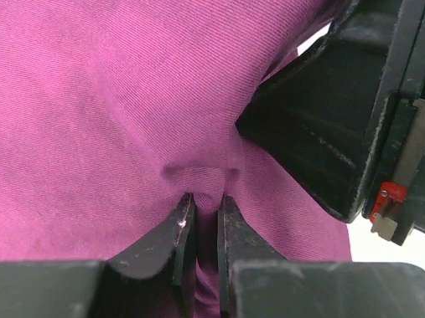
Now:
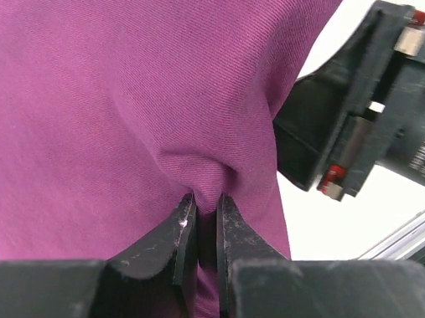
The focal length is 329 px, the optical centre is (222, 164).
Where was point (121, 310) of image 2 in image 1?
on the gripper
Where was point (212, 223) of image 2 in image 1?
on the gripper
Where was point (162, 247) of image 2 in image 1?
on the gripper
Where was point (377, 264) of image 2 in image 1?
on the gripper
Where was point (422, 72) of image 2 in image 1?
out of view
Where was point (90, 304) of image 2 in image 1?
on the gripper
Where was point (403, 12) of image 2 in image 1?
out of view
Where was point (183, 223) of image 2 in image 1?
on the gripper
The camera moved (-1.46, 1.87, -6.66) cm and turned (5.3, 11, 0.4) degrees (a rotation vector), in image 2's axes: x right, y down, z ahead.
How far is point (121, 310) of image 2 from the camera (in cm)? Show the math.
Same point in image 1: it moves with the camera, so can't triangulate
Estimated depth ≈ 4.2 cm
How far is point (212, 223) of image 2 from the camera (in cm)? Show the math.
Same point in image 1: it moves with the camera, so can't triangulate
Estimated depth ≈ 13.1 cm
